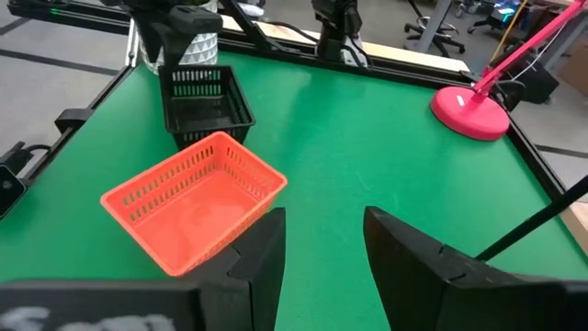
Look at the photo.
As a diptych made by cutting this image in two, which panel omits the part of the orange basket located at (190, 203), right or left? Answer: Right
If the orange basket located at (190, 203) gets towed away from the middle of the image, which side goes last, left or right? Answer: Right
